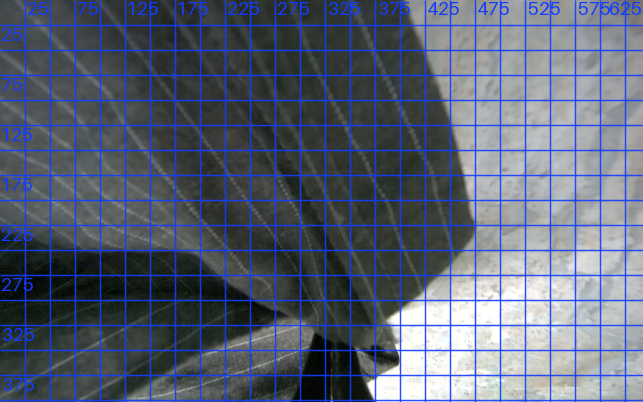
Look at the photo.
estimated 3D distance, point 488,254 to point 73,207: 127 millimeters.
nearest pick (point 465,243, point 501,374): Point 465,243.
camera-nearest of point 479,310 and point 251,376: Point 479,310.
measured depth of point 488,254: 72 millimeters.
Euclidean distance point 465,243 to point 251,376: 116 millimeters.
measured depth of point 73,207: 66 millimeters.
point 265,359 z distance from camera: 108 millimeters.
